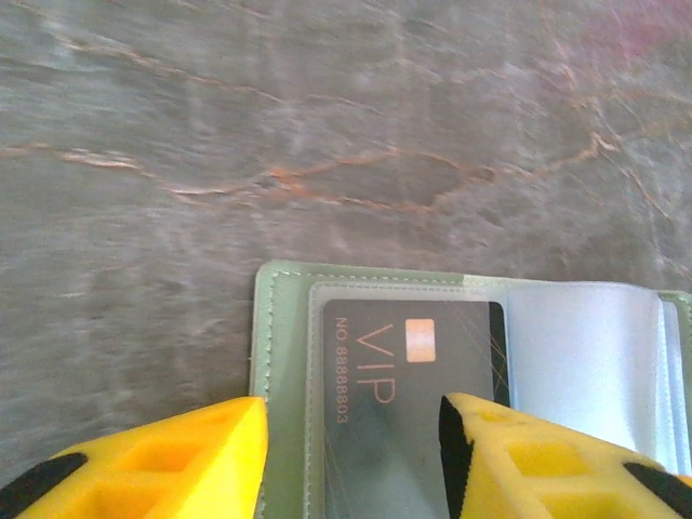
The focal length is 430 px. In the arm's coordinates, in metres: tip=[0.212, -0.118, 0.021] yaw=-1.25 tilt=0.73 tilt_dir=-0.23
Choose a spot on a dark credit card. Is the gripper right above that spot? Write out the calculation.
Dark credit card: pixel (411, 369)
Spot straight below the gripper: (322, 407)
Offset right in the image ~ 0.026 m
Offset up in the image ~ 0.008 m
Image right, in the arm's axes = (cos(yaw), sin(yaw)) = (cos(-1.25), sin(-1.25)) = (0.315, -0.949)
Image up, in the arm's axes = (-sin(yaw), cos(yaw)) = (0.949, 0.315)
Move = offset right * image right + offset up * image up = 0.026 * (0.315, -0.949) + 0.008 * (0.949, 0.315) = (0.016, -0.022) m
New position = tip + move = (0.212, -0.118) + (0.016, -0.022) = (0.228, -0.140) m
Distance to move = sqrt(0.016**2 + (-0.022)**2) = 0.027 m
Lined up (within 0.02 m)? 0.027 >= 0.02, so no
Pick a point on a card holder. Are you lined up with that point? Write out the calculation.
Card holder: pixel (283, 357)
Spot straight below the gripper: (322, 407)
Offset right in the image ~ -0.010 m
Offset up in the image ~ 0.013 m
Image right, in the arm's axes = (cos(yaw), sin(yaw)) = (cos(-1.25), sin(-1.25)) = (0.315, -0.949)
Image up, in the arm's axes = (-sin(yaw), cos(yaw)) = (0.949, 0.315)
Move = offset right * image right + offset up * image up = -0.010 * (0.315, -0.949) + 0.013 * (0.949, 0.315) = (0.009, 0.014) m
New position = tip + move = (0.212, -0.118) + (0.009, 0.014) = (0.221, -0.104) m
Distance to move = sqrt(0.009**2 + 0.014**2) = 0.017 m
Lined up (within 0.02 m)? 0.017 < 0.02, so yes
